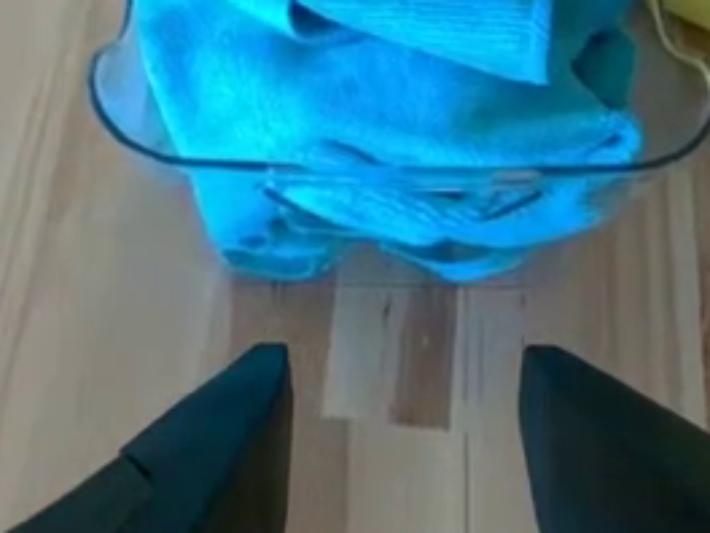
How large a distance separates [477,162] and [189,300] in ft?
0.421

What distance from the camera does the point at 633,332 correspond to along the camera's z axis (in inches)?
12.45

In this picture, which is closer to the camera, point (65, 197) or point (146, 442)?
point (146, 442)

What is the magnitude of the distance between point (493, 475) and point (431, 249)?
81mm

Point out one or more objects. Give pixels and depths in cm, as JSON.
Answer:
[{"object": "teal basket", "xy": [684, 125], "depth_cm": 35.1}]

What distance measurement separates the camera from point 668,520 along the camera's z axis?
2.75 inches

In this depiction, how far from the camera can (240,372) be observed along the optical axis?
0.095 meters

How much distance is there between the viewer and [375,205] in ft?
0.844

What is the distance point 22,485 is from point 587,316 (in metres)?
0.205

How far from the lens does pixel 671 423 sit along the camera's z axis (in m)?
0.084

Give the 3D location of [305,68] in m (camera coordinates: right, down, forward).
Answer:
(-0.014, -0.056, 0.243)

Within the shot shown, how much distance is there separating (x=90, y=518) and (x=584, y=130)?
0.651ft

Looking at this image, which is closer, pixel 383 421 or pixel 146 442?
pixel 146 442

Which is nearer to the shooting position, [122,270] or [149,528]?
[149,528]

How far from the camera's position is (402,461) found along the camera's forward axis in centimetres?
29.7

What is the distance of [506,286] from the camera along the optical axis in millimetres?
323

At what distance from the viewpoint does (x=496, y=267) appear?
30.1cm

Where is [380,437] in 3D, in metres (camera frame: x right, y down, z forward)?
(0.009, 0.058, 0.299)
